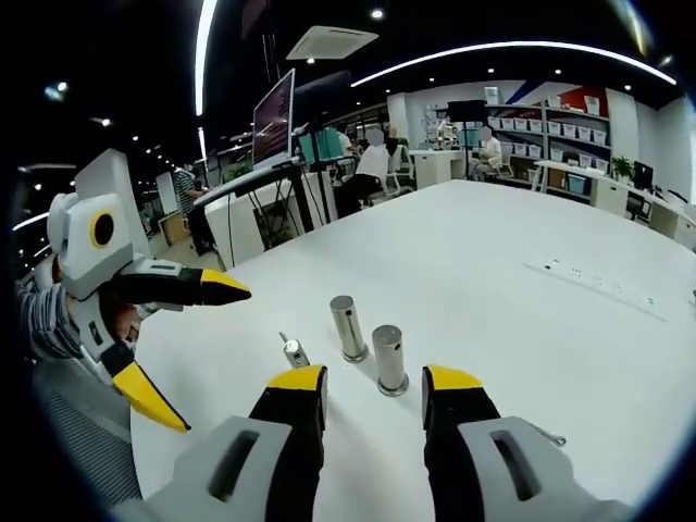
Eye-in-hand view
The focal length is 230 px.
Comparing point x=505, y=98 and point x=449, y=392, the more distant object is point x=505, y=98.
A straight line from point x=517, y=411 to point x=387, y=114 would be 6.8 m long.
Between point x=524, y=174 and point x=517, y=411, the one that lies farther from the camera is point x=524, y=174.
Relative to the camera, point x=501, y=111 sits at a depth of 3.4 m.
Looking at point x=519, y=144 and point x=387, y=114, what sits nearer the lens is point x=519, y=144.
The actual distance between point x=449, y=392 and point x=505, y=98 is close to 5.9 m.
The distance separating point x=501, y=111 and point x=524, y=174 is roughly 1.5 m.
